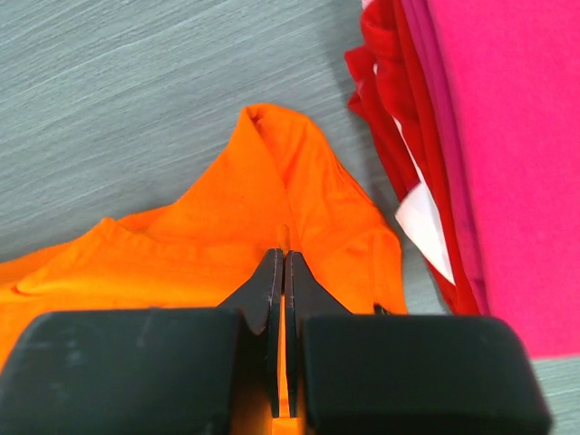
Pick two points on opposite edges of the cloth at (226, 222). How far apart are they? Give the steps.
Actual size ≈ 27.5 cm
Opposite edges: (41, 249), (374, 202)
Size in pixels = sqrt((374 - 41)^2 + (249 - 202)^2) = 336 px
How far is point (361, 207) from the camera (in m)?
0.254
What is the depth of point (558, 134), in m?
0.132
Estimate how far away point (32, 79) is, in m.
0.290
